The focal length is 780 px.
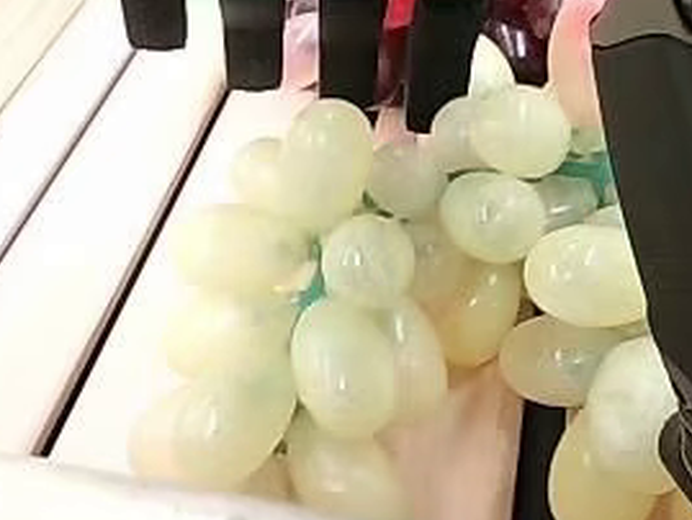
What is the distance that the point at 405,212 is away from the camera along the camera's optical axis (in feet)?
0.617

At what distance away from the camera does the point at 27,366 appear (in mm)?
260

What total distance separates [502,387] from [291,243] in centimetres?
6.2

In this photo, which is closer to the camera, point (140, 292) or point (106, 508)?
point (106, 508)

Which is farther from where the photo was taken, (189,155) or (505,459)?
(189,155)

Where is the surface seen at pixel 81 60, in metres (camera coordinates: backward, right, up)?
(-0.362, -0.129, 0.096)

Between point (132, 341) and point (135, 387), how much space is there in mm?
17

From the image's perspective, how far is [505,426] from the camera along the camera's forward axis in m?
0.192

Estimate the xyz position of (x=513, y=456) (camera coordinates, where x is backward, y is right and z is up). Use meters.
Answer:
(-0.188, 0.037, -0.043)

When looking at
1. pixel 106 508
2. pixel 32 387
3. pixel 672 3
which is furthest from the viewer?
pixel 32 387

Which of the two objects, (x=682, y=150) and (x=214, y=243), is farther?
(x=214, y=243)

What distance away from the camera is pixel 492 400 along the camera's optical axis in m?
0.197

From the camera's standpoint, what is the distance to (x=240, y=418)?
17.5cm

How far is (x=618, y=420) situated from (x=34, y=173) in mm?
255

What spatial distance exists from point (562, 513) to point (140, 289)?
15.2cm

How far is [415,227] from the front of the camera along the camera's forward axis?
190 millimetres

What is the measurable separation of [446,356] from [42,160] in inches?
8.22

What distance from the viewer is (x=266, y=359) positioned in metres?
0.182

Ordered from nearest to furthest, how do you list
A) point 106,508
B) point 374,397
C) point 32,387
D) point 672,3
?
point 672,3 < point 106,508 < point 374,397 < point 32,387

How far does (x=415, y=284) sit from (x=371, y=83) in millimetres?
53

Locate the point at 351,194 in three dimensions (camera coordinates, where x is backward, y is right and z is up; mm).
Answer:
(-182, 1, 16)

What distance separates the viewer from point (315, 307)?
0.182m

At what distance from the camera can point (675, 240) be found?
85 mm
